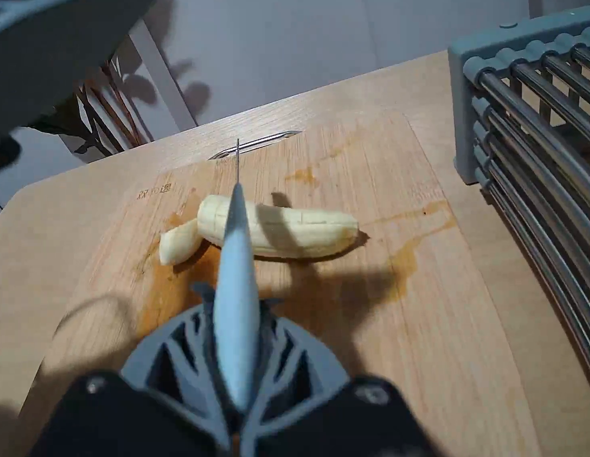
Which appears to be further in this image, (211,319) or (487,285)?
(487,285)

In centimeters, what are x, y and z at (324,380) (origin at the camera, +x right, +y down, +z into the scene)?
(0.7, 3.2, 8.4)

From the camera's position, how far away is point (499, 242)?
0.220 m

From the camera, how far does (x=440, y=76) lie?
1.178 feet

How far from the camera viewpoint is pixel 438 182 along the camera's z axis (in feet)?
0.791

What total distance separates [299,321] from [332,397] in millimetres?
121

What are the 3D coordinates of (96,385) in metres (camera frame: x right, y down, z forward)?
(-0.040, 0.033, 0.075)

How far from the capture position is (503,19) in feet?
4.054

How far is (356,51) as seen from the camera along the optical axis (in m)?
1.476

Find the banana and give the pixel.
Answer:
(275, 231)

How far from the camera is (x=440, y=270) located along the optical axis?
0.648 feet

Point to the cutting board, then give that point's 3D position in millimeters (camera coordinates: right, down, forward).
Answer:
[448, 331], at (67, 45, 175)

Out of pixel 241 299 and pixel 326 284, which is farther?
pixel 326 284

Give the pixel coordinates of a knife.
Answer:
[234,247]

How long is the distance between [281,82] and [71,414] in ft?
5.272

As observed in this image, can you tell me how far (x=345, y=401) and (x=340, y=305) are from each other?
0.403 ft

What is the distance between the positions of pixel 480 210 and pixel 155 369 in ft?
0.698

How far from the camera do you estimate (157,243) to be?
27.9 cm

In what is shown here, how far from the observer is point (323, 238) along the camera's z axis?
21.3 centimetres

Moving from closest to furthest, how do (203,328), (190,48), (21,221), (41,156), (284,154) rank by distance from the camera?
(203,328), (284,154), (21,221), (190,48), (41,156)
